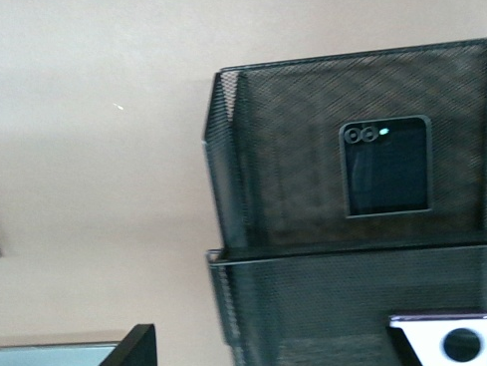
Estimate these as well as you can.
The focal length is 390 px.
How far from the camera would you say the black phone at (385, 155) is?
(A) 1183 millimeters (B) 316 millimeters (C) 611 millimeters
(B)
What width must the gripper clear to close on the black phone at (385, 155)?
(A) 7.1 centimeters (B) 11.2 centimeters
(A)
